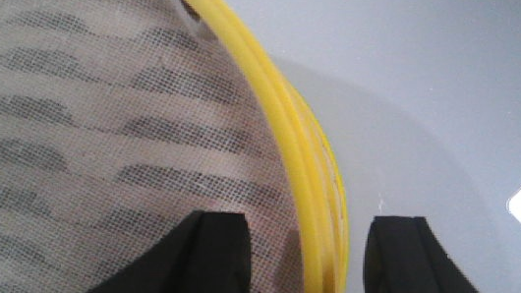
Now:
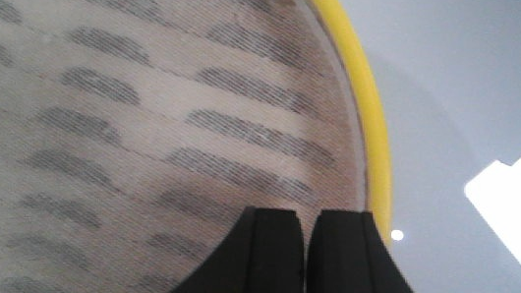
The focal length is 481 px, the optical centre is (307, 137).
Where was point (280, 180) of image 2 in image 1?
hidden
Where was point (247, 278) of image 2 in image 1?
on the gripper
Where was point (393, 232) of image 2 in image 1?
hidden
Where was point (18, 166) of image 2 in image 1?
out of view
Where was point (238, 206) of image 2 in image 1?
hidden
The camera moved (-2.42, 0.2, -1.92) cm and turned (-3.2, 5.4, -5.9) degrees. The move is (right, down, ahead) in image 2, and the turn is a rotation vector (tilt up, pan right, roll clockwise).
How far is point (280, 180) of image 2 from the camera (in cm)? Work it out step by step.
Match in image 1: hidden, so can't triangulate
Depth ≈ 18.5 cm
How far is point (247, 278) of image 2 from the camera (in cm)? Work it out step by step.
Match in image 1: it moves with the camera, so can't triangulate
Depth ≈ 8.6 cm
